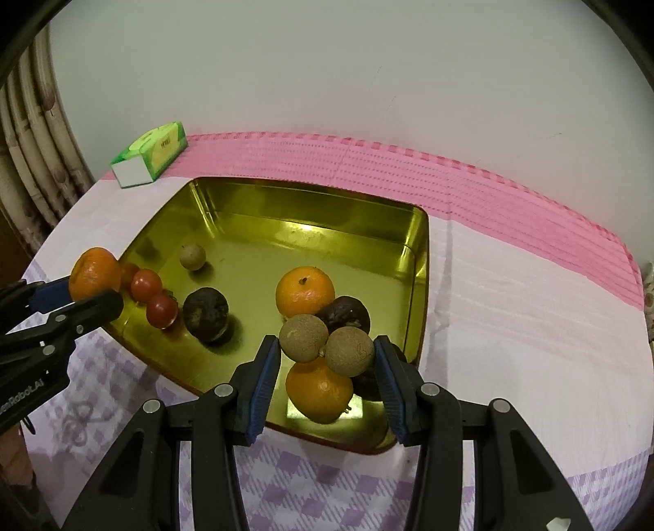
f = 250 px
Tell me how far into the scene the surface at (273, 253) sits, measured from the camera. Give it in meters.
Around 0.224 meters.

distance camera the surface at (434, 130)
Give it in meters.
Around 0.304 meters.

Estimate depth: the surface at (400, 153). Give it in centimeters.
Around 33.1 centimeters.

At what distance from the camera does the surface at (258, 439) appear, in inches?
Around 5.3 inches.

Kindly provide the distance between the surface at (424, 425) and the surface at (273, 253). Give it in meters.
Around 0.191 meters.

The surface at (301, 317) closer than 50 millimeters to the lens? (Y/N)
N.

